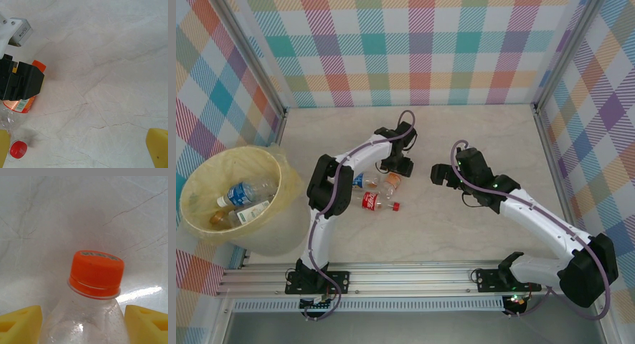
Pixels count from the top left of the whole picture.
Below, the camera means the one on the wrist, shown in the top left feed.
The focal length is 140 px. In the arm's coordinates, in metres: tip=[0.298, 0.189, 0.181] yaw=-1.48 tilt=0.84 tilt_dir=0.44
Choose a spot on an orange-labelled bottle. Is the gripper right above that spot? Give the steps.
Orange-labelled bottle: pixel (19, 104)
Spot straight below the gripper: (111, 132)
Error right in the image ≈ -0.169 m
Error up in the image ≈ 0.054 m
Image right, in the arm's axes = (cos(yaw), sin(yaw)) = (cos(-1.48), sin(-1.48)) = (0.091, -0.996)
Image up, in the arm's axes = (-sin(yaw), cos(yaw)) = (0.996, 0.091)
Move = error right × image right + error up × image up = -0.169 × (0.091, -0.996) + 0.054 × (0.996, 0.091) = (0.038, 0.173) m
Target = tip + move = (0.298, 0.189) + (0.038, 0.173) = (0.336, 0.362) m
Length of the move = √(0.038² + 0.173²) = 0.177 m
Lined up (within 0.02 m)? 0.177 ≥ 0.02, so no
